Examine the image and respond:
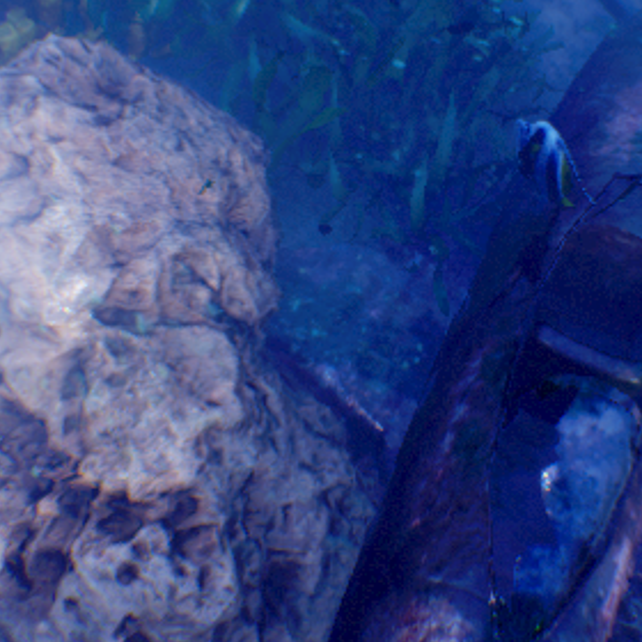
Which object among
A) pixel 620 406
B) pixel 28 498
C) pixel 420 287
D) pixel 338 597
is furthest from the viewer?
pixel 420 287

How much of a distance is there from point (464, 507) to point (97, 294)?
1731 millimetres

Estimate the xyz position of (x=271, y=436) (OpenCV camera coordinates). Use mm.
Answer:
(-207, 518, 3671)

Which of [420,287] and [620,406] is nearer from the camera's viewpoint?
[620,406]

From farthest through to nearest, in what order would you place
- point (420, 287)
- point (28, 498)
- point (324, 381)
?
point (420, 287) > point (324, 381) > point (28, 498)

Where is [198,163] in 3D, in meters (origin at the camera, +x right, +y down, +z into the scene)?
(-0.60, -0.80, 3.72)

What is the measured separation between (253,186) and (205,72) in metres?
1.49

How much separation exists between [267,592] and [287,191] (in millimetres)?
2512

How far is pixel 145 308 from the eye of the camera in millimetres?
3420

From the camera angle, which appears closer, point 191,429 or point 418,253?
point 191,429

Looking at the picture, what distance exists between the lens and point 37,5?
4696mm

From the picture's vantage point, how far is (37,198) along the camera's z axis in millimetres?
3242

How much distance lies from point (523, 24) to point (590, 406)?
11.8 ft

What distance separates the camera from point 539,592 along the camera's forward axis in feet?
8.65

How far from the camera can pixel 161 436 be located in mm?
3220

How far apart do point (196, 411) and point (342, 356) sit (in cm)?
153

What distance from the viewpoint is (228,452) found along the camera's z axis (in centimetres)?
341

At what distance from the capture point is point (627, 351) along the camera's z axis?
13.0 feet

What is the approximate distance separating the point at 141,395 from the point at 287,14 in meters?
2.69

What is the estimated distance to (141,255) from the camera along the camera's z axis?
3.40 m

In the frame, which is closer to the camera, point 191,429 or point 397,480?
point 191,429

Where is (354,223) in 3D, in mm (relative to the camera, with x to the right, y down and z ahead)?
(247, -700, 5113)

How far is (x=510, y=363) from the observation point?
3.35m
